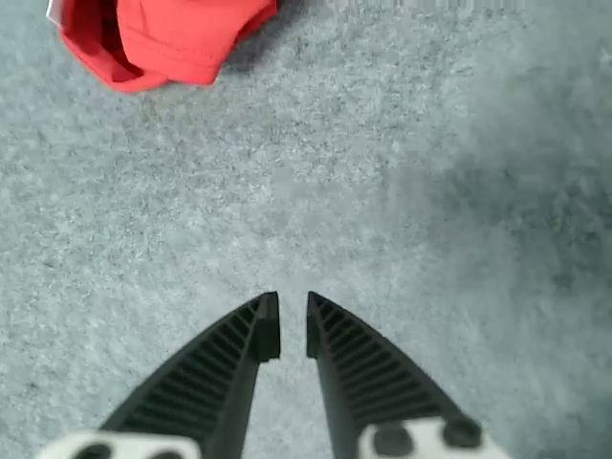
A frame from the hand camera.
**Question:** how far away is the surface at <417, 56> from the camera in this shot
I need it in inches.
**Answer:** 8.8 in.

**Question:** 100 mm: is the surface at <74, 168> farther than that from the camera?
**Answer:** Yes.

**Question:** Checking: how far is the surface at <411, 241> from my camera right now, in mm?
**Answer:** 222 mm.

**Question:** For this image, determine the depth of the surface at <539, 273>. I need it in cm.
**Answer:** 20.6 cm.

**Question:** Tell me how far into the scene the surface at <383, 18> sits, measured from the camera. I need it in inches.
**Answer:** 9.0 in.

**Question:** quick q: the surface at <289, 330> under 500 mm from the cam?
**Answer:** Yes.

